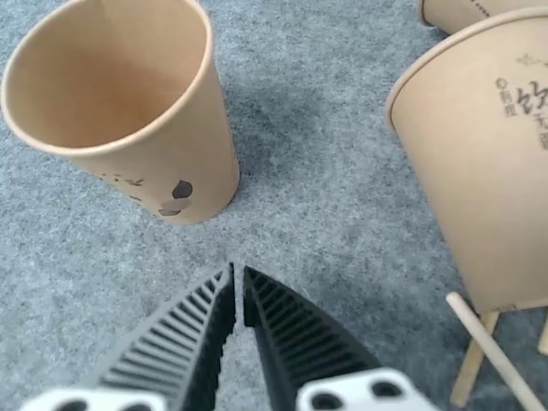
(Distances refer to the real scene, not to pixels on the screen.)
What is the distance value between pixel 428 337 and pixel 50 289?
0.157m

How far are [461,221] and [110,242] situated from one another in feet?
0.470

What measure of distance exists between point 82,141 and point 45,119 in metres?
0.019

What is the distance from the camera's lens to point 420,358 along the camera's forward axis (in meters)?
0.137

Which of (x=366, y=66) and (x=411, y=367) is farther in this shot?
(x=366, y=66)

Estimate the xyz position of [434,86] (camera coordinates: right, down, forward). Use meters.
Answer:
(0.051, -0.038, 0.122)

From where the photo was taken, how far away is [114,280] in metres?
0.168

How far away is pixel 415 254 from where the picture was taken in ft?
0.492

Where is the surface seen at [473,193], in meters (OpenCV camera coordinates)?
(0.059, -0.004, 0.113)

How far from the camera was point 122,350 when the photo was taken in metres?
0.087

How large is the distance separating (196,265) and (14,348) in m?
0.085

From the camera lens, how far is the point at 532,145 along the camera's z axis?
104 millimetres

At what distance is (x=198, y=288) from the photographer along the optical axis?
0.362 ft

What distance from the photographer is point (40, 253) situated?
0.179 metres

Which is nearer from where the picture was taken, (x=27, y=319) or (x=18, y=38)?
(x=27, y=319)

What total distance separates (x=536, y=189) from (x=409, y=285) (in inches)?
2.29

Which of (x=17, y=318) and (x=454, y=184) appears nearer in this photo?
(x=454, y=184)

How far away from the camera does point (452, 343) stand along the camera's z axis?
0.450 feet

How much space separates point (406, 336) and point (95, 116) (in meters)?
0.143

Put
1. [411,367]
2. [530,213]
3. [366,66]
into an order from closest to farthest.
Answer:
[530,213]
[411,367]
[366,66]

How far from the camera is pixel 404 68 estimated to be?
18.0cm

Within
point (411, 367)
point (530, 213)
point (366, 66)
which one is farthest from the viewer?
point (366, 66)

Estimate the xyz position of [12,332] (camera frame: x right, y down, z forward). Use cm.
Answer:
(-11.3, 5.4, 16.7)
